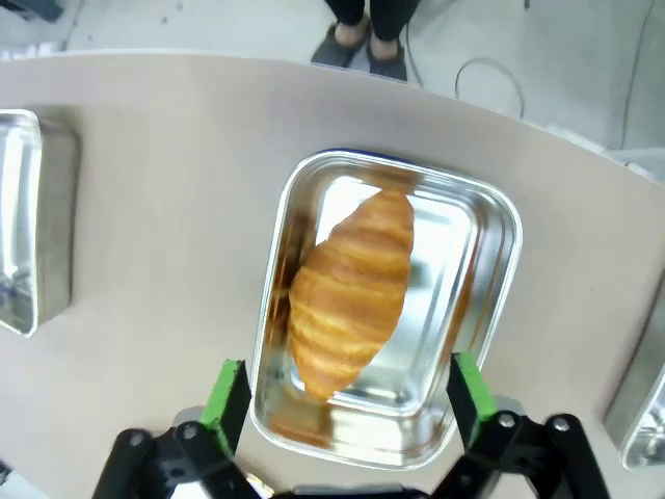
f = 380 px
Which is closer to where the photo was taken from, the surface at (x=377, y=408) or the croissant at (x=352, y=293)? the croissant at (x=352, y=293)
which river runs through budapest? the danube
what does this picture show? a croissant sits in a metal tray on a table, with a black and green gripper reaching in and someone's feet at the top.
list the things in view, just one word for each croissant, trays, gripper, table, shoes, cable, floor
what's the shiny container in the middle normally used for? holding or serving food
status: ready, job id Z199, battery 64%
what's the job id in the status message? the job id is Z199.
